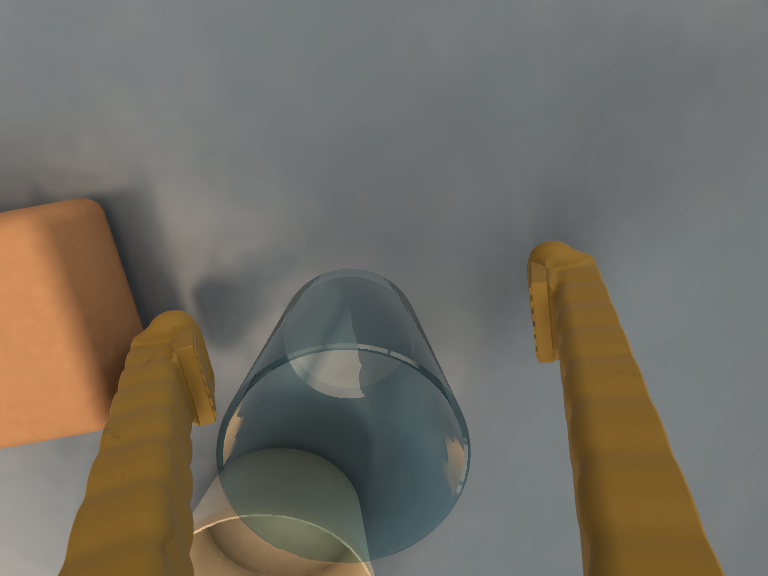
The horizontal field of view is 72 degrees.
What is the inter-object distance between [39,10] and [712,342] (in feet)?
1.12

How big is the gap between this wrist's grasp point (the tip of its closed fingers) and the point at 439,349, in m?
0.05

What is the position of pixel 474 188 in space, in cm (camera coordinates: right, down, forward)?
(4.2, -4.6, 24.1)

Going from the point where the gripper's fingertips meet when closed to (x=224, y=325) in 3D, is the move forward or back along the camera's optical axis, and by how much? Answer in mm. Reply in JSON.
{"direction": "forward", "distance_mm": 21}

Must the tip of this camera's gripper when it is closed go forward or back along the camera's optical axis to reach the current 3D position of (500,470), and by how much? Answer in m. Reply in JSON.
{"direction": "forward", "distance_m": 0.051}

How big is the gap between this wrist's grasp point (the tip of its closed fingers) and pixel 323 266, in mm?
35

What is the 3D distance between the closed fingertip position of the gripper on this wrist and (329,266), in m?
0.03

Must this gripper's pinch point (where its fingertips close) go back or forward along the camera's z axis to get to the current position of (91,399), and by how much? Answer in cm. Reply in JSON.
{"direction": "back", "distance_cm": 3.0}

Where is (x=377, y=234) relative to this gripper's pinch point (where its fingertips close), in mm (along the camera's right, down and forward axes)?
(4, -38, 11)

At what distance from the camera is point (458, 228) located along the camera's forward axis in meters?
0.25

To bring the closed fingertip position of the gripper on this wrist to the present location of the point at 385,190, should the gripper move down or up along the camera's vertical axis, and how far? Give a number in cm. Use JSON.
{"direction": "up", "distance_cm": 5.8}

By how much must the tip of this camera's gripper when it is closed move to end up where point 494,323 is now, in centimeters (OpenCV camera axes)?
(6.2, 0.4, 2.7)

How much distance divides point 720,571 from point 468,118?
0.647 ft

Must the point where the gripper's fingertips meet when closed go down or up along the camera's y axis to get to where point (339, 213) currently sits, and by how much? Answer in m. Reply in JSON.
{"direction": "up", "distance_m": 0.048}

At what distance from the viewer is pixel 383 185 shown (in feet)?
0.78

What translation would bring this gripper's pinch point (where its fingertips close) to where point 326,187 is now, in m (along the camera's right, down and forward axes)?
(-0.019, -0.059, 0.004)

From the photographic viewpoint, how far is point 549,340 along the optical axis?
0.640 feet

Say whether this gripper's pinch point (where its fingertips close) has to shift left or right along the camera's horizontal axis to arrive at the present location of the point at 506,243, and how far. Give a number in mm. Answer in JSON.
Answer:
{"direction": "right", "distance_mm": 65}

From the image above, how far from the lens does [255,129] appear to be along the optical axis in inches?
9.02

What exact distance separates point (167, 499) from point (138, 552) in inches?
0.78
